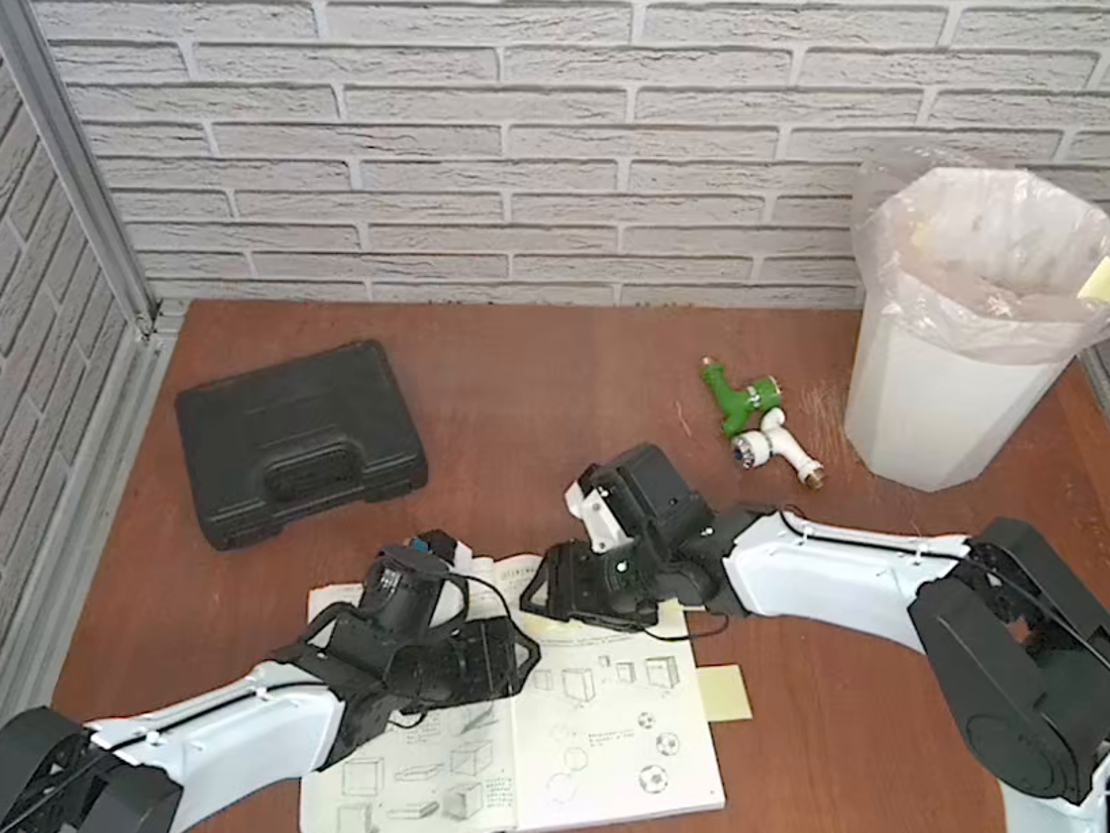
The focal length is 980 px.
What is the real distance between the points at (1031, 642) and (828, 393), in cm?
60.4
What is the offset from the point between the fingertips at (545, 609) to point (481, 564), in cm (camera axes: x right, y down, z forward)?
-6.4, -3.6, 4.1
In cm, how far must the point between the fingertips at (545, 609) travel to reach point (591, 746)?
13.3
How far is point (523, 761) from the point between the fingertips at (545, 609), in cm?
14.0
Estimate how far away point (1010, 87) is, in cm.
103.0
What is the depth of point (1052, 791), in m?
0.522
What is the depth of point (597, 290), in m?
1.245
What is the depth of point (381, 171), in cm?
110.9
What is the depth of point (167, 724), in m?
0.518
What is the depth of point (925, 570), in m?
0.570
